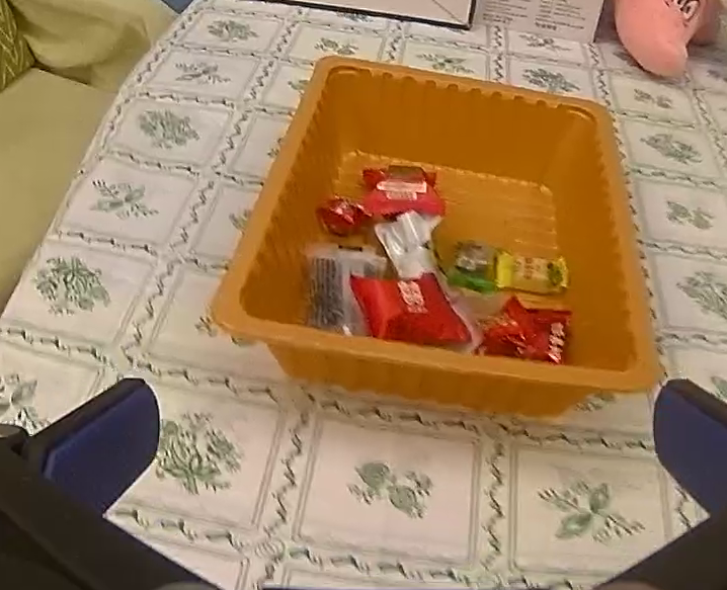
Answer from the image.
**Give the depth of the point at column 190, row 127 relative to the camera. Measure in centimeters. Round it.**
57 centimetres

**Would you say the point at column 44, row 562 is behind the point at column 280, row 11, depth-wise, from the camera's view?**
nope

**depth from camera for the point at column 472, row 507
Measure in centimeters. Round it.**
36 centimetres

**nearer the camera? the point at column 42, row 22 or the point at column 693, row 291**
the point at column 693, row 291

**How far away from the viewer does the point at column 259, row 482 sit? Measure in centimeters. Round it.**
36 centimetres

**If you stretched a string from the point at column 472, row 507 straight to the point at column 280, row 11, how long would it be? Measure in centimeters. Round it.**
55 centimetres

